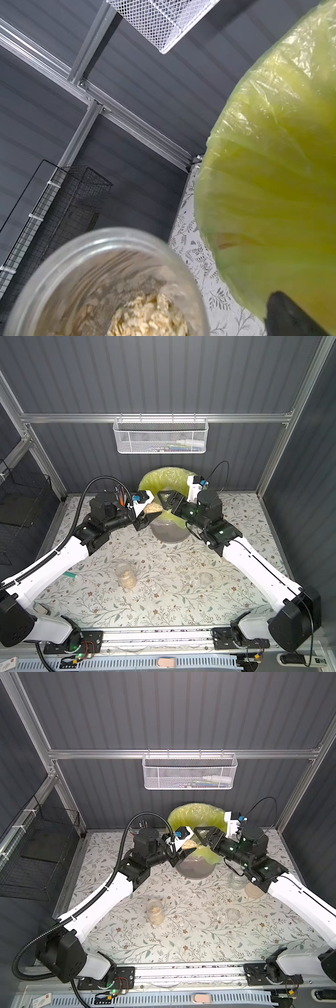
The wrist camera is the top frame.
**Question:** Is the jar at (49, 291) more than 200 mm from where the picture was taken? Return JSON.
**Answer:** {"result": false}

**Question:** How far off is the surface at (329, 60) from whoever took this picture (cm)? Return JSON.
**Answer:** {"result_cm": 22.9}

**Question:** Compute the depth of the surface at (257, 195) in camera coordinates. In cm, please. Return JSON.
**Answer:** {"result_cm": 23.6}

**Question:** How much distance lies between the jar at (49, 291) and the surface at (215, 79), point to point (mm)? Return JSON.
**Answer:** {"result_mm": 550}

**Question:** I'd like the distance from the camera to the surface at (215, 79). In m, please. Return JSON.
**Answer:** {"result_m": 0.553}

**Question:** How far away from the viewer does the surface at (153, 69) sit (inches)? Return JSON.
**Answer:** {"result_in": 23.3}

